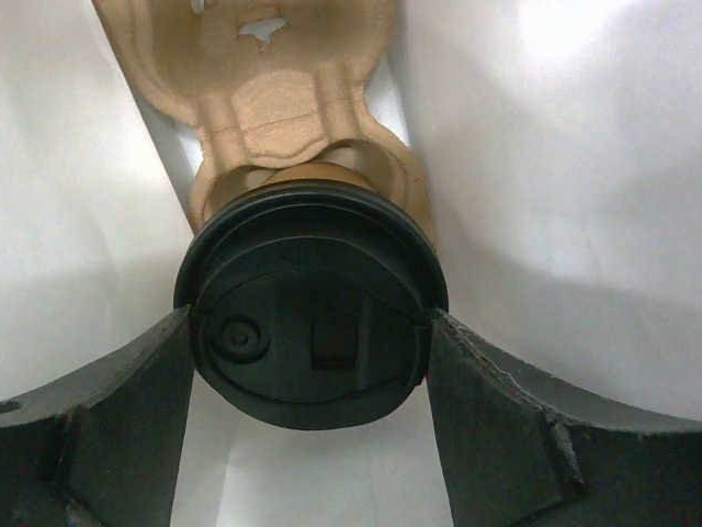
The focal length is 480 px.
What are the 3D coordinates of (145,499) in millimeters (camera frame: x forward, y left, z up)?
(96, 43, -50)

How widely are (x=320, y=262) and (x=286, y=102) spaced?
0.303 ft

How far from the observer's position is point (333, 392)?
0.146 m

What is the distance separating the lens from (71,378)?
8.7cm

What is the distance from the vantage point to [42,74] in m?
0.195

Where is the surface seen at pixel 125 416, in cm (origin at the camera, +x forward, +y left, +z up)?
(8.7, 4.3, -2.9)

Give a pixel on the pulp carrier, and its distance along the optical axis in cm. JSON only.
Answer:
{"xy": [275, 104], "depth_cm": 19.4}

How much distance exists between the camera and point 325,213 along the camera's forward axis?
136mm

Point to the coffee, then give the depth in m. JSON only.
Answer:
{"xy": [314, 291], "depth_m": 0.134}

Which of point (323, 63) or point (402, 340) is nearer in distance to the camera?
point (402, 340)

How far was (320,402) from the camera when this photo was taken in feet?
0.485

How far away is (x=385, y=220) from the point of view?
13.9 centimetres

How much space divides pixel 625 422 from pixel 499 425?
26mm

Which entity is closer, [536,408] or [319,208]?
[536,408]

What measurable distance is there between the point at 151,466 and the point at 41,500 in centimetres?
4.1

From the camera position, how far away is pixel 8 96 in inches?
7.60

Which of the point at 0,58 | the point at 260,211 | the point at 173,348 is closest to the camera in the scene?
the point at 173,348

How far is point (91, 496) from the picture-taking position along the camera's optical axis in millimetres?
73

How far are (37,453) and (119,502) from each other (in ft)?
0.101
